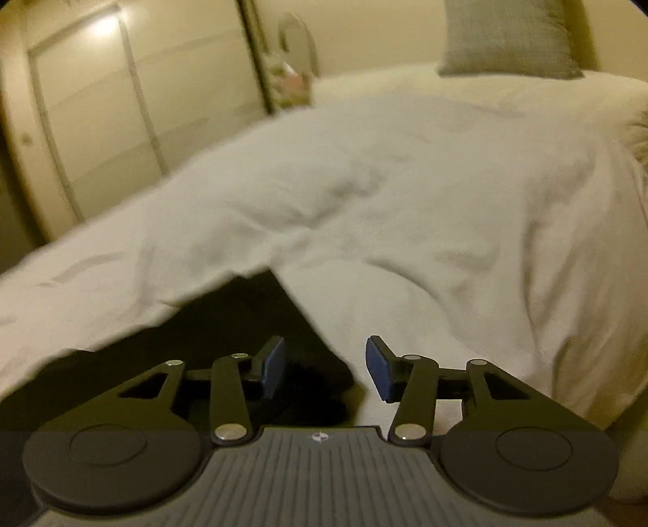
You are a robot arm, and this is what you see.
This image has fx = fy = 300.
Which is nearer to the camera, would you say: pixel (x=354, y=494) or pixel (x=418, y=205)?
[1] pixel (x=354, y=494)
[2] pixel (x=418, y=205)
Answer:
[1] pixel (x=354, y=494)
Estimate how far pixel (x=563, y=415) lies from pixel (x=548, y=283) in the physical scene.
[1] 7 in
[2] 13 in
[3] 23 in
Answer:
[1] 7 in
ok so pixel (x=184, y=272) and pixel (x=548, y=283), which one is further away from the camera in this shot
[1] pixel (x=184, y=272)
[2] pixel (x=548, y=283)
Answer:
[1] pixel (x=184, y=272)
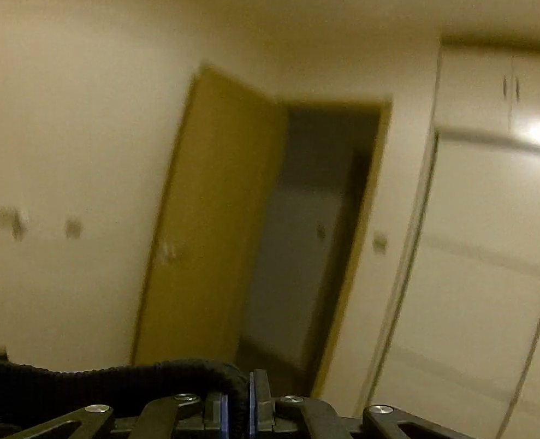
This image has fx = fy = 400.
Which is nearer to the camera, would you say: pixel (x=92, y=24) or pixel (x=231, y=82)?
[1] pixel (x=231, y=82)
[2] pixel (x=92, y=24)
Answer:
[2] pixel (x=92, y=24)
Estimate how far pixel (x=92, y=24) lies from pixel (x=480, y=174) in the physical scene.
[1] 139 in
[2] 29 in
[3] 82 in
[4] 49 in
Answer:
[3] 82 in
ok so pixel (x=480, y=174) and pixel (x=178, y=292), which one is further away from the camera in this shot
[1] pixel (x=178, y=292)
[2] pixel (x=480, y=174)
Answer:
[1] pixel (x=178, y=292)
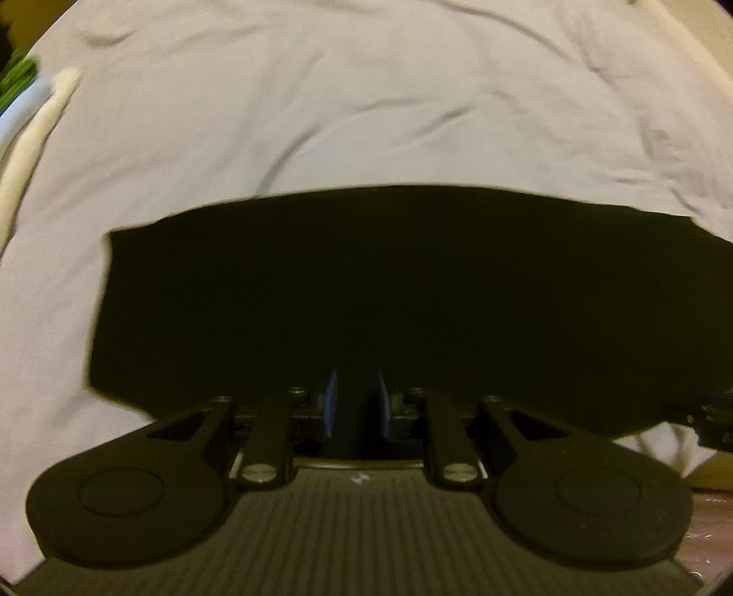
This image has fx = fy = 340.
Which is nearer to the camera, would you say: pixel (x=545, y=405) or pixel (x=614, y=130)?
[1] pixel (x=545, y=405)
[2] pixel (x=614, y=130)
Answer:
[1] pixel (x=545, y=405)
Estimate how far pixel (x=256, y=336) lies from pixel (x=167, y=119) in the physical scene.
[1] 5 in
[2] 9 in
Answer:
[2] 9 in
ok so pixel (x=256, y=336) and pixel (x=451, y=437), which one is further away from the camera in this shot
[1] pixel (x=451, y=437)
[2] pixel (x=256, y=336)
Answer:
[2] pixel (x=256, y=336)
